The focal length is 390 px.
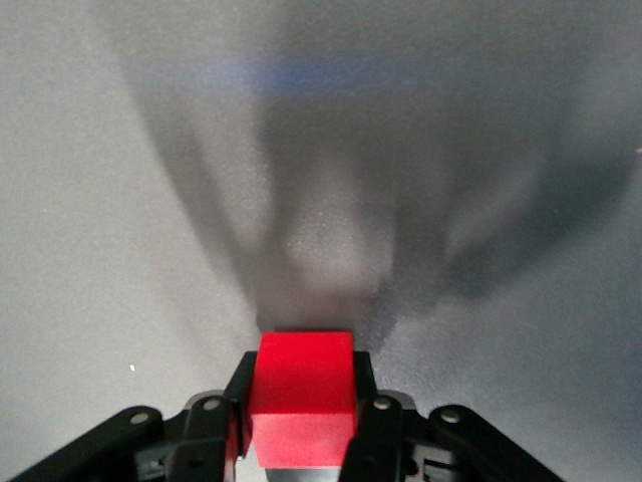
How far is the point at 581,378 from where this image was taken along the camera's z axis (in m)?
0.163

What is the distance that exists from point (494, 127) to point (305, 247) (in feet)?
0.225

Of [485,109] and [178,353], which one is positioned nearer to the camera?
[485,109]

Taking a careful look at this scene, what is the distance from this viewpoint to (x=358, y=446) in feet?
0.297

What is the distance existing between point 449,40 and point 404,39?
0.011 m

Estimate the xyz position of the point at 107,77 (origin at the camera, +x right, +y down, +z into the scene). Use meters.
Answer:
(-0.059, -0.045, 0.105)

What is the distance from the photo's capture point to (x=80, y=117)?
0.112m

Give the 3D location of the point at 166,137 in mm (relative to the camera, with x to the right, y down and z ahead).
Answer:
(-46, -31, 114)

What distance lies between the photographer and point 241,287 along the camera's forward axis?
5.82 inches

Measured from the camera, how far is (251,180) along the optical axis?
0.120 m

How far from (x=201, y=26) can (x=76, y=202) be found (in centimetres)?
7.5

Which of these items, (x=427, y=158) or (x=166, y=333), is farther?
(x=166, y=333)

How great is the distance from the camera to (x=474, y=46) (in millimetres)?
93

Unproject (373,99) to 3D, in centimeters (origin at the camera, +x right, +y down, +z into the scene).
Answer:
(1.3, -3.8, 10.2)

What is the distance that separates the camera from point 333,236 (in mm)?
130

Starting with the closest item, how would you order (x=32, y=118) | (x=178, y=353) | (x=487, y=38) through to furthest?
(x=487, y=38), (x=32, y=118), (x=178, y=353)

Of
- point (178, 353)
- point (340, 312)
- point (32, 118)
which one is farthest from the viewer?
point (178, 353)

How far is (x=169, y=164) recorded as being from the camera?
0.119m

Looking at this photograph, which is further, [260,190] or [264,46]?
[260,190]

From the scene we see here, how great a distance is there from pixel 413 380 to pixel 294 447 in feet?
0.215

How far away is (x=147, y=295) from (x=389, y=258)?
3.81 inches

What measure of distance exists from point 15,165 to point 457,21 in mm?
138

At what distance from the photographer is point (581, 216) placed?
0.386 ft
